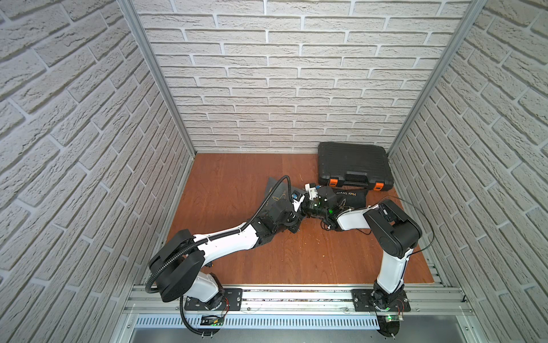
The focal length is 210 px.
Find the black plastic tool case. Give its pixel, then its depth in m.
(370, 161), 1.125 m
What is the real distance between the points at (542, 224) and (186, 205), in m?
1.238
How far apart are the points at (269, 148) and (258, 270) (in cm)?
68.2
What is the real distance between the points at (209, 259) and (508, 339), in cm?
91.0
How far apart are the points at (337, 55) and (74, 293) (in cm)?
115.9
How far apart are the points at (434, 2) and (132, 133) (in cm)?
116.4
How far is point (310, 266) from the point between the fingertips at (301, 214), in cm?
21.3
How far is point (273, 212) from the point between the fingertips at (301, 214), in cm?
23.3
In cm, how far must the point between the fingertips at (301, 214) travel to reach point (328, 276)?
26.1
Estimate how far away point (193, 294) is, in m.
0.552
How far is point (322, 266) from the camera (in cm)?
83.2
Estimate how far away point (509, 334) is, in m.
0.618
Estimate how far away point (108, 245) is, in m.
0.658
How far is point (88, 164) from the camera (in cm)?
58.0
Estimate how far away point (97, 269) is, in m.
0.620
